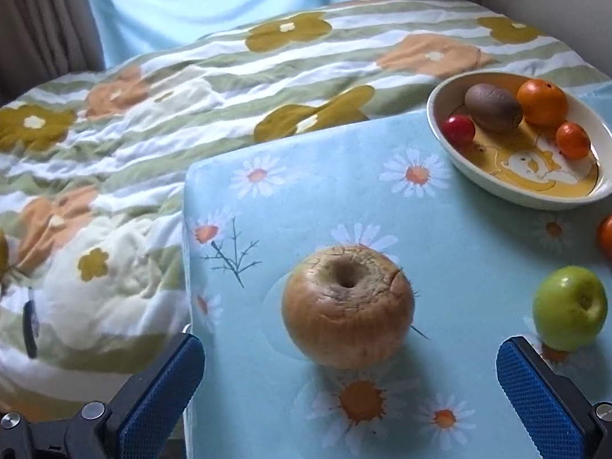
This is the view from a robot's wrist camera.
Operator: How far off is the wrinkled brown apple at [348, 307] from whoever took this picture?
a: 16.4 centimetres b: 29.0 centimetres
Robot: a
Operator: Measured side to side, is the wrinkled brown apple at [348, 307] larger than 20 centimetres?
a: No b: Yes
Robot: a
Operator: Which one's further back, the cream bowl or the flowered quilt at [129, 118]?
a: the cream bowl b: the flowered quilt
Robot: b
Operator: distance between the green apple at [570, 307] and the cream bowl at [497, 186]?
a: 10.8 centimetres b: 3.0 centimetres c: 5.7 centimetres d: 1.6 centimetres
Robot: a
